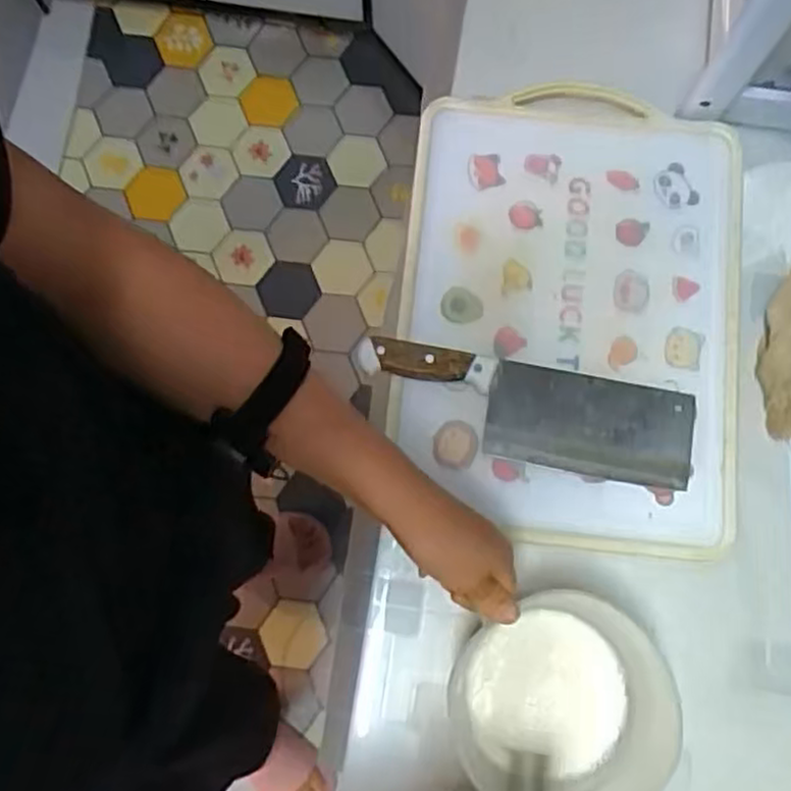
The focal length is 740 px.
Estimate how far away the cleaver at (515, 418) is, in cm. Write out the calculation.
Endpoints: (358, 363), (694, 429)
True size: about 27.7 cm
Apparent size = sqrt((694 - 358)^2 + (429 - 363)^2) = 342 px
Depth = focal length * true size / apparent size = 740 * 27.7 / 342 = 59.9 cm
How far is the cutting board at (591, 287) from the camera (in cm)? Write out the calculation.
Endpoints: (564, 82), (564, 546)
True size: about 39.5 cm
Apparent size = 546 - 82 = 464 px
Depth = focal length * true size / apparent size = 740 * 39.5 / 464 = 63.0 cm
